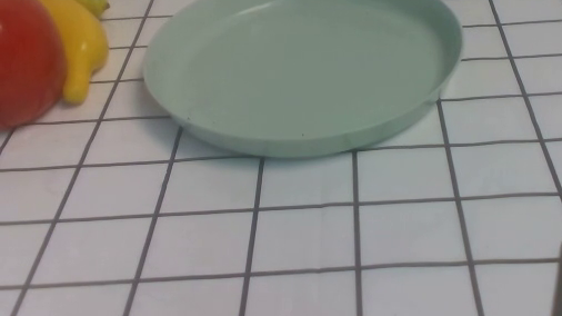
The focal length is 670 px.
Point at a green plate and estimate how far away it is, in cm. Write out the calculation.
Pixel: (314, 61)
Opposite edges: (144, 63), (455, 63)
Size in pixels = 455 − 144 = 311 px
Physical size ≈ 18.1 cm
Depth = focal length × physical size / size in pixels = 670 × 18.1 / 311 = 39.0 cm
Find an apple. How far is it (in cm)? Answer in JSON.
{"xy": [33, 63], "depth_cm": 35.6}
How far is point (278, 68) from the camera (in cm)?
41.0
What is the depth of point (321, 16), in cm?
45.6
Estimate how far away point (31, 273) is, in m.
0.298
